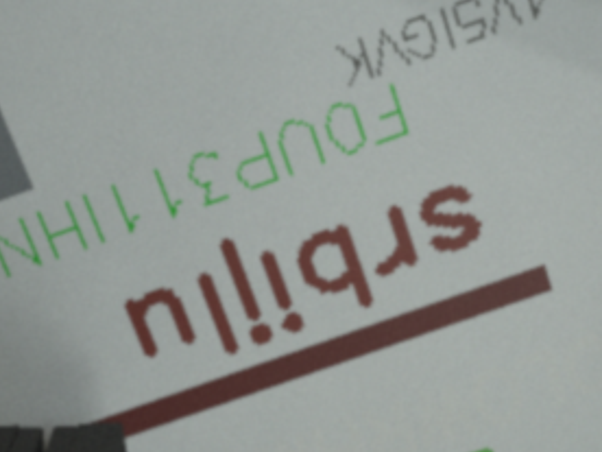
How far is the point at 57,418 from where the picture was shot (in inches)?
4.21

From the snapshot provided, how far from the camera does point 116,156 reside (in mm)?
100

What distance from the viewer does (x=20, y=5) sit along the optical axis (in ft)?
0.311

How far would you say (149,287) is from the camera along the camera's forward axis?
104mm

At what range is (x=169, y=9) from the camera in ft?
0.316

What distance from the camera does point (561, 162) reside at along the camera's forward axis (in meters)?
0.104

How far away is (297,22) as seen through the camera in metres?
0.098

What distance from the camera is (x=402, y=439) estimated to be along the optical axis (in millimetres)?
111
